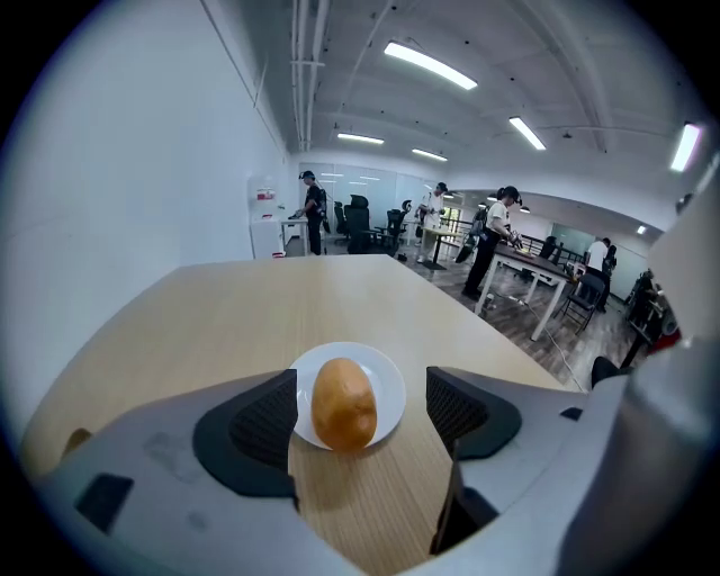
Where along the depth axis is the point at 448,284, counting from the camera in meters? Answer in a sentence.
It's 2.44m away.
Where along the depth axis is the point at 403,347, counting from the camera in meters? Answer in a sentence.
It's 0.27m away.
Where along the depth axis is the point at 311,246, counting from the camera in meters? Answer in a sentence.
It's 3.14m away.
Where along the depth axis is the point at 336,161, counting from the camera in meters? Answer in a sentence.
It's 4.04m away.
